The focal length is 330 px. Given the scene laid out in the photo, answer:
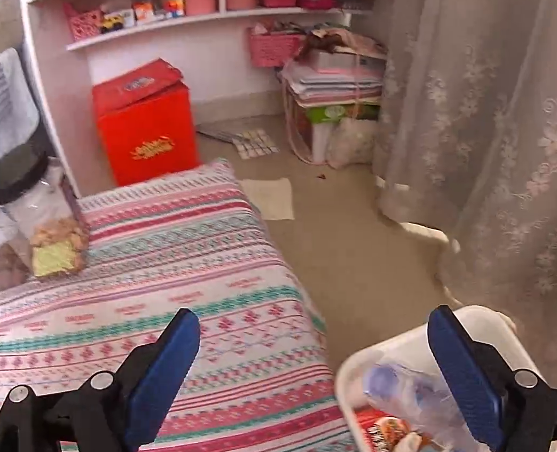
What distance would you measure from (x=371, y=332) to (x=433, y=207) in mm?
326

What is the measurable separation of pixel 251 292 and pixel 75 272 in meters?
0.244

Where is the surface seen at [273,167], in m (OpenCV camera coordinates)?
(-0.016, -0.179, 0.994)

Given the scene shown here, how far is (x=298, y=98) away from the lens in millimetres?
813

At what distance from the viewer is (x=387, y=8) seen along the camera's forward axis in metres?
0.780

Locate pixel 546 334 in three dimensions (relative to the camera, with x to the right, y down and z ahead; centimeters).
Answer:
(44.4, 18.6, 39.3)

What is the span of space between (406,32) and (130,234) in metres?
0.670

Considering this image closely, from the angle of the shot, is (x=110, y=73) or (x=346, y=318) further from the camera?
(x=110, y=73)

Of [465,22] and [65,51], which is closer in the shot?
[465,22]

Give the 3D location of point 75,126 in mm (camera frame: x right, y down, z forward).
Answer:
(-607, -289, 806)

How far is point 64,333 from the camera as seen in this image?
0.323 meters

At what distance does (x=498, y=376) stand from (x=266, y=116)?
1.270m

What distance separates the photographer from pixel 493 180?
1.403ft

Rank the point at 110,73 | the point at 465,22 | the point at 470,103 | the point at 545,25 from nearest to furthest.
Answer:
the point at 545,25
the point at 465,22
the point at 470,103
the point at 110,73

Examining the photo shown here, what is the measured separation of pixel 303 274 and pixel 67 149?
71.4 cm

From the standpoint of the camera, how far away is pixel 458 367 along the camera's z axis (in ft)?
0.259

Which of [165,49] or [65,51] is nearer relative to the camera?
[65,51]

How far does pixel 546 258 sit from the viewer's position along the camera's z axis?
1.370 ft

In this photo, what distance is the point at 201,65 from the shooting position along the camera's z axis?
105.9cm

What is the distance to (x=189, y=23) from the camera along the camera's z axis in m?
0.937

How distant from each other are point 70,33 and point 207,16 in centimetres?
43.6

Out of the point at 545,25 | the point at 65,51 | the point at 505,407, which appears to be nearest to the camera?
the point at 505,407

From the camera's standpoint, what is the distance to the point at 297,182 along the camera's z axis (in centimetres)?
94.0
